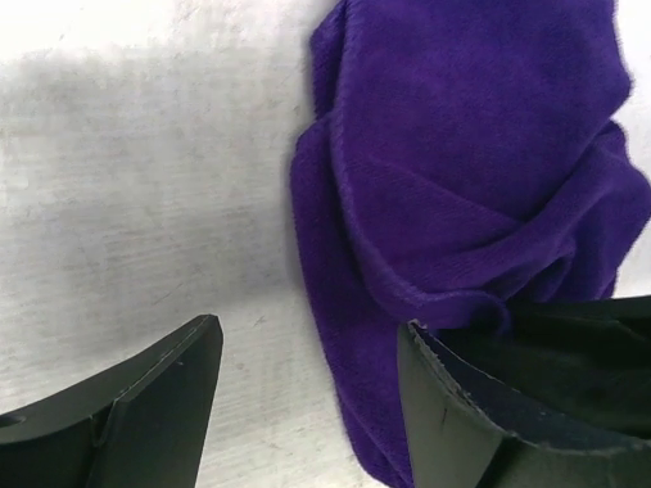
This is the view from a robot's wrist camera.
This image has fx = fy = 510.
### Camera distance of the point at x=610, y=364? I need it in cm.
14.3 centimeters.

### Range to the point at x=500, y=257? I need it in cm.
18.0 centimeters.

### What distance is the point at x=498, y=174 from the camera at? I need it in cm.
18.7 centimeters.

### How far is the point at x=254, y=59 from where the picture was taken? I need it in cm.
16.8 centimeters.

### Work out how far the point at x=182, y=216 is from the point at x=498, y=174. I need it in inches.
4.5 inches.

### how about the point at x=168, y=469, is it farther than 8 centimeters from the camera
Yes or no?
Yes.

